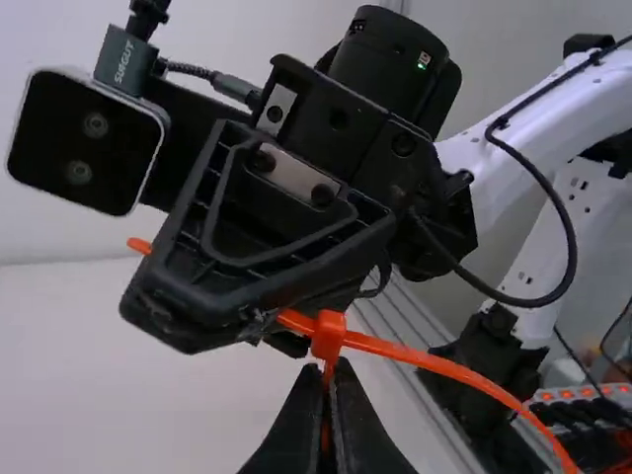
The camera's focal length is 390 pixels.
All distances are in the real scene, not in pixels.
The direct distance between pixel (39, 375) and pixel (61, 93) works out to 0.551 metres.
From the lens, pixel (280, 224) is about 0.126 metres away.
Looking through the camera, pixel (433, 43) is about 0.189 metres away.
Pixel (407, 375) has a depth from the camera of 0.594 metres.
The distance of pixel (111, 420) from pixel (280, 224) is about 0.491 metres.
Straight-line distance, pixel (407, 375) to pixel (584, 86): 0.452 metres.
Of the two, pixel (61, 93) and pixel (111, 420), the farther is pixel (111, 420).
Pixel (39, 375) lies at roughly 0.525 metres from the camera.
